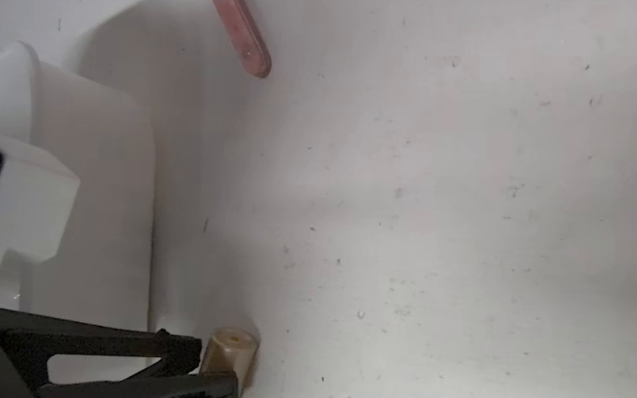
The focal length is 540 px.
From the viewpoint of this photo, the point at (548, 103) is 16.9 centimetres away.
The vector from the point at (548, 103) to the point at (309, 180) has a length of 11.7 centimetres.
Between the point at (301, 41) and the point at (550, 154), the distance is 14.2 centimetres.
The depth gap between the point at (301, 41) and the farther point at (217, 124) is 4.7 centimetres.
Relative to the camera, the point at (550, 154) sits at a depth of 16.6 centimetres.
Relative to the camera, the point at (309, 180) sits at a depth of 25.6 centimetres.
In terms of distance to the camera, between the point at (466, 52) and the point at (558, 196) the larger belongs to the point at (466, 52).
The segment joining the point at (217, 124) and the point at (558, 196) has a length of 20.4 centimetres.
